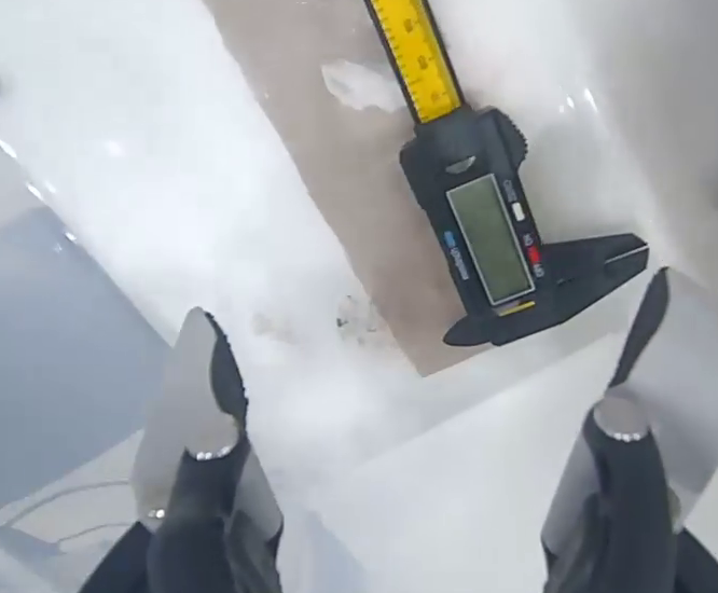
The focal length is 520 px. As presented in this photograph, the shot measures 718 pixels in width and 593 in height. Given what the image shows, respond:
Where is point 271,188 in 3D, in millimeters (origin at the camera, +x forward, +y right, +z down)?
(174, -28, -35)

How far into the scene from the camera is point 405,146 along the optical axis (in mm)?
148

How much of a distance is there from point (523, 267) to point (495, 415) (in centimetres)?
7.2

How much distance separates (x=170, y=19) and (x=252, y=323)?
0.331 ft

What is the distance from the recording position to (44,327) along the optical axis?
179mm

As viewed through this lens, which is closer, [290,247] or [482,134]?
[482,134]

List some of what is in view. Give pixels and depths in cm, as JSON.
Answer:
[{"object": "digital caliper", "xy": [475, 224], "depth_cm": 15.2}]

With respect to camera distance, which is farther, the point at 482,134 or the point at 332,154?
the point at 332,154

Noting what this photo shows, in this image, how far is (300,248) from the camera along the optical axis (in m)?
0.181

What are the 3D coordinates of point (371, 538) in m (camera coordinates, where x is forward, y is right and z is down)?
(0.237, 0.006, 0.112)

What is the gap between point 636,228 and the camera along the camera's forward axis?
160mm

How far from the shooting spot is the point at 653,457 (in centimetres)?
7.4

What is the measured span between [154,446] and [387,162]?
0.357 ft

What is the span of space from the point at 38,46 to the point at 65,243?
0.209ft

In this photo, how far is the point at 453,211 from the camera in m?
0.151

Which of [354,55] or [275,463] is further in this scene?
[275,463]

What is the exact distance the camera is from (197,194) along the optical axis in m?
0.178

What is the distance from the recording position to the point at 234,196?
0.177 m
